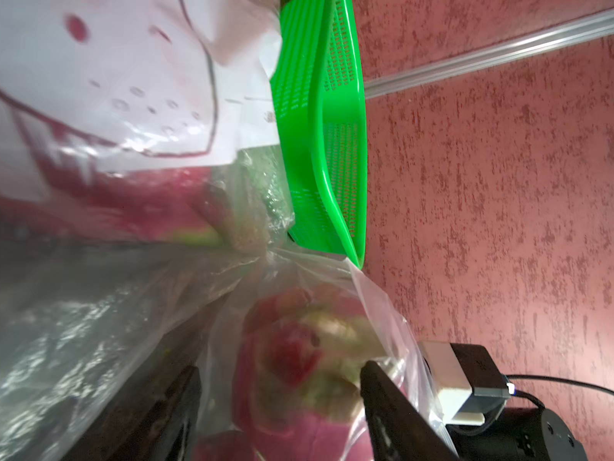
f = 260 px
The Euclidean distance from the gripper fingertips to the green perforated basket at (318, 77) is 196 millimetres.
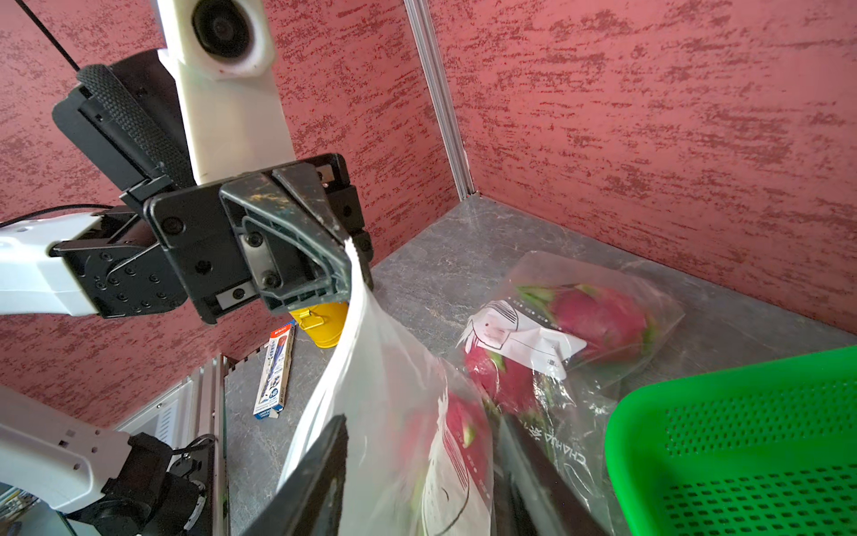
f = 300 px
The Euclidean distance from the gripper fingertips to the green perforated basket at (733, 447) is 363 millimetres.
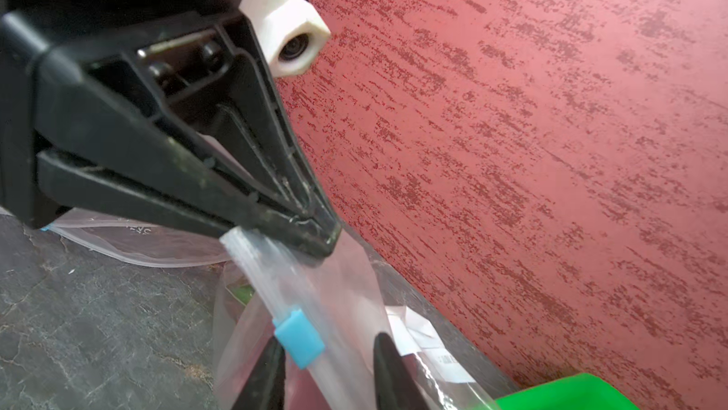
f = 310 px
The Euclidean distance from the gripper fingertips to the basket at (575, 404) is 434 millimetres.
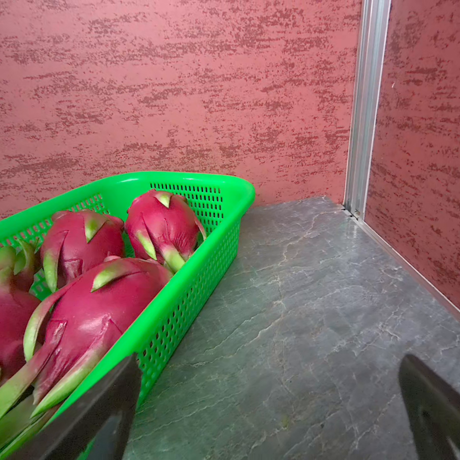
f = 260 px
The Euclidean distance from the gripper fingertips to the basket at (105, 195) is 408 millimetres.
